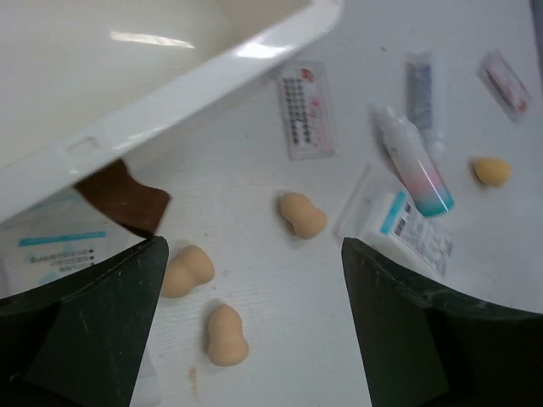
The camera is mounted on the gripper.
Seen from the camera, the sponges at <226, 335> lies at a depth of 31.3 cm.
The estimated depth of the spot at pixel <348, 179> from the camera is 42.2 cm.
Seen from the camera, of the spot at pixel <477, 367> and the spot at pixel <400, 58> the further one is the spot at pixel <400, 58>.
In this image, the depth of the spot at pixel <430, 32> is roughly 50.9 cm.
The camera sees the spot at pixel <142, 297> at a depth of 12.1 cm.
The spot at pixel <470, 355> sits 5.7 cm from the camera.
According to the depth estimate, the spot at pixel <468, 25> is 54.9 cm from the camera.
